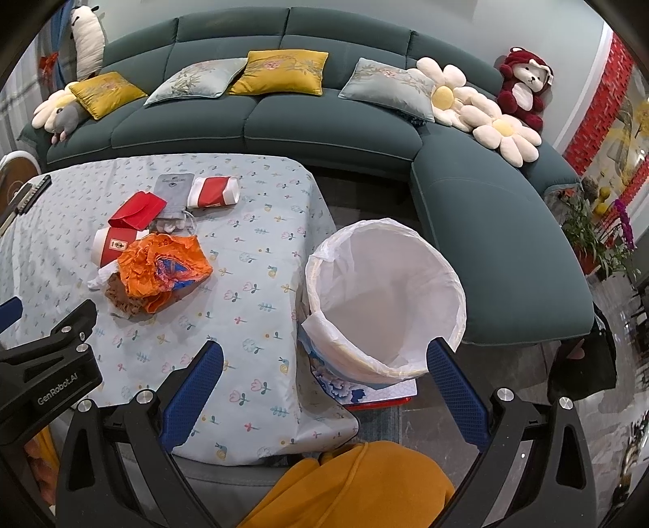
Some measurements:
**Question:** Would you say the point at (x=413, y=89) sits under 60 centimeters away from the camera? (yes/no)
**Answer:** no

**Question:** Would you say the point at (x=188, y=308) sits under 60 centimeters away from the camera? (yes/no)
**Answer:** yes

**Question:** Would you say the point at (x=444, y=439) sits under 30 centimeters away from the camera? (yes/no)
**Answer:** no

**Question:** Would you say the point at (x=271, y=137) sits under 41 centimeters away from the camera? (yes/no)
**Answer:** no

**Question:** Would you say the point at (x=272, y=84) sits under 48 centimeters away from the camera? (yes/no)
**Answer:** no

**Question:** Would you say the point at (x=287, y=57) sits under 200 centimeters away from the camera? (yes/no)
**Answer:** yes

